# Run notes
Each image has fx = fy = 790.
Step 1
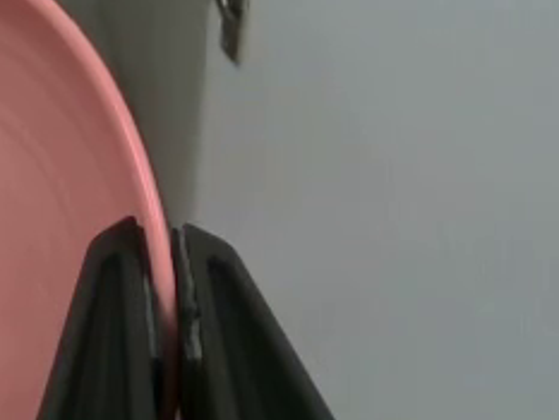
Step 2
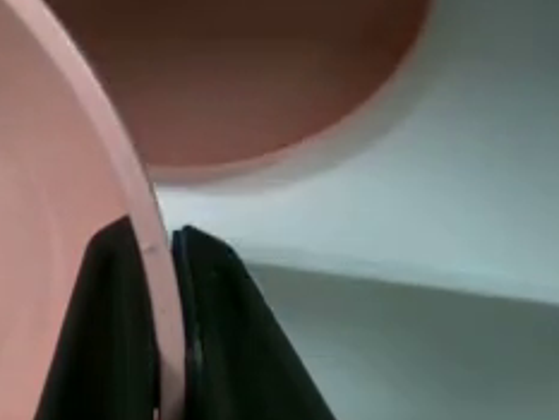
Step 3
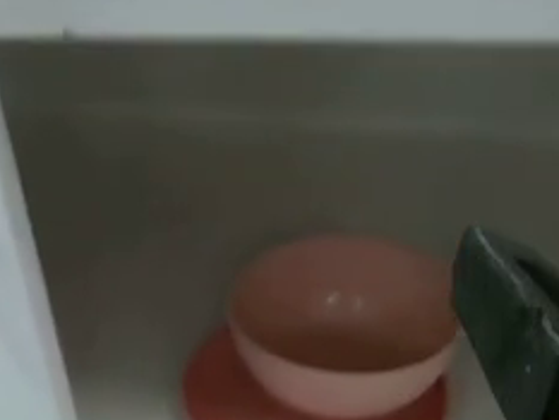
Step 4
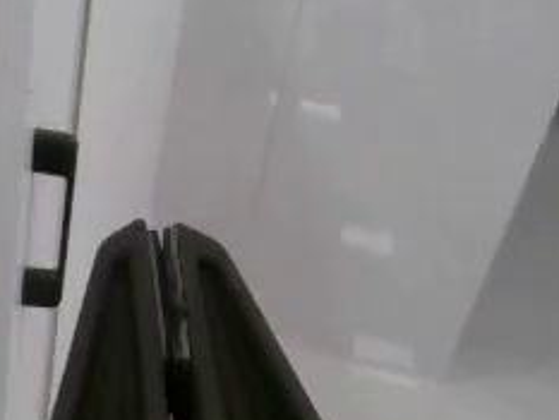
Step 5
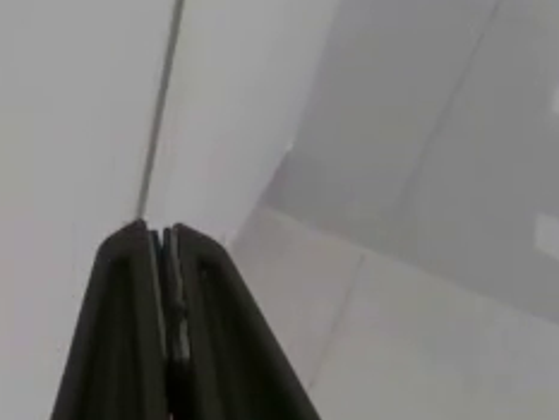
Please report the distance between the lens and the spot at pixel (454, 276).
49 inches.
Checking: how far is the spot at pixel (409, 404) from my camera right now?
41 inches.
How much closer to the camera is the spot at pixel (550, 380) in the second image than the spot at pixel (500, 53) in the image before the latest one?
32 inches.
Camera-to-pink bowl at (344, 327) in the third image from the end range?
23 inches.
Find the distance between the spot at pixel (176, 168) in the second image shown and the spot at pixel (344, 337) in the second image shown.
12 inches.
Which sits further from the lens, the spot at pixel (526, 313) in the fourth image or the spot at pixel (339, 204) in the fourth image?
The spot at pixel (526, 313) in the fourth image.
